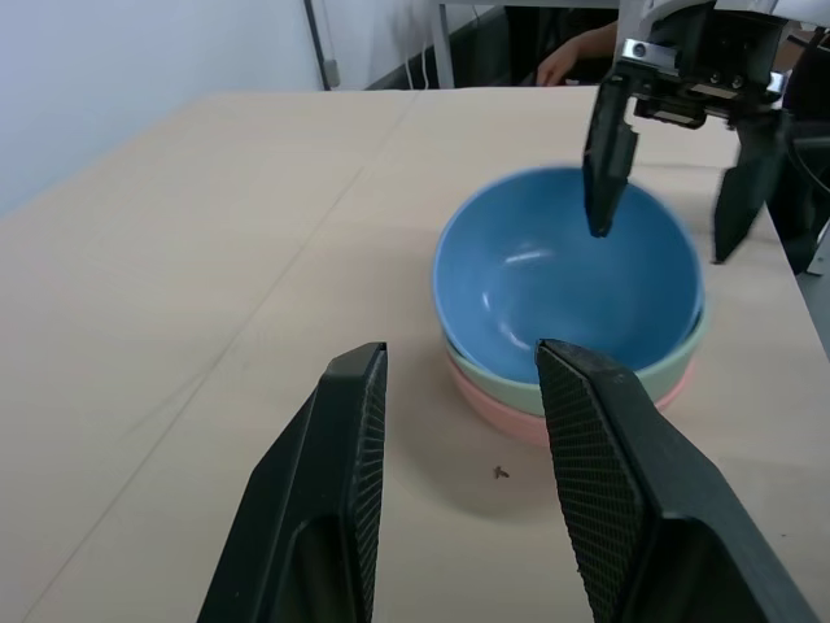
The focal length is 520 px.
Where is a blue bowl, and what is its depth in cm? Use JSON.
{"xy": [523, 275], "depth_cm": 30.8}
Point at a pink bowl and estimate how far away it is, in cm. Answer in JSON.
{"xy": [494, 414], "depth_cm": 27.0}
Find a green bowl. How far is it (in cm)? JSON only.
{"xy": [664, 375], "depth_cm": 23.3}
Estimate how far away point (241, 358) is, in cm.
35.9
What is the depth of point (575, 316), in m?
0.300
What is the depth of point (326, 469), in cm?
6.4
